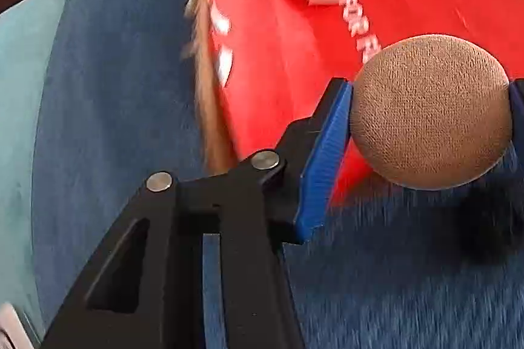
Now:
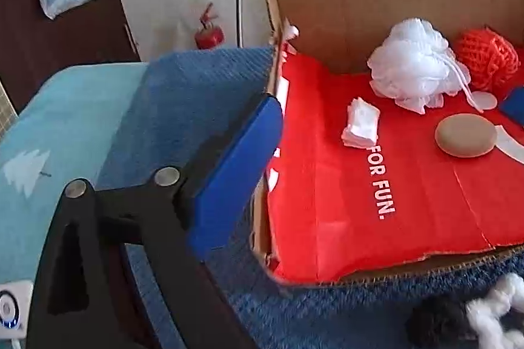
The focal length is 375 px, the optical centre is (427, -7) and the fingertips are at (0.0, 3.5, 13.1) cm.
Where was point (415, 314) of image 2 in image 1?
[463, 216]
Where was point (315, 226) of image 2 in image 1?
[293, 116]
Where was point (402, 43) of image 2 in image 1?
out of view
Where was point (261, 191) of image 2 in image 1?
[210, 79]
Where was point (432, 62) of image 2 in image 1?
out of view
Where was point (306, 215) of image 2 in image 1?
[278, 99]
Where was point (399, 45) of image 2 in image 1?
out of view
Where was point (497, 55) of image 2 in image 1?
out of view
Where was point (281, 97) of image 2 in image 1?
out of view
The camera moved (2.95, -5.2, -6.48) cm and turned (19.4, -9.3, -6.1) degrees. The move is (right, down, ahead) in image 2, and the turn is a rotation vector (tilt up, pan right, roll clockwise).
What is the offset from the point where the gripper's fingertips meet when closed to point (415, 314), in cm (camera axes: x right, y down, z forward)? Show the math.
Same point in image 1: (463, 216)
Lens distortion: too large to triangulate
Depth ≈ 16.8 cm
Right of the camera ≈ -0.7 cm
Down from the camera ≈ 19.9 cm
Offset = (right, down, depth) - fingertips = (-0.7, 19.9, 16.8) - (0.0, 3.5, 13.1) = (-0.7, 16.4, 3.7) cm
Between the fingers? no
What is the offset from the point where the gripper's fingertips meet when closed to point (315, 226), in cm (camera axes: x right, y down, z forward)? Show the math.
Same point in image 1: (293, 116)
Lens distortion: too large to triangulate
Depth ≈ 21.9 cm
Right of the camera ≈ -8.0 cm
Down from the camera ≈ 16.5 cm
Offset = (right, down, depth) - fingertips = (-8.0, 16.5, 21.9) - (0.0, 3.5, 13.1) = (-8.0, 13.0, 8.8) cm
Between the fingers? no
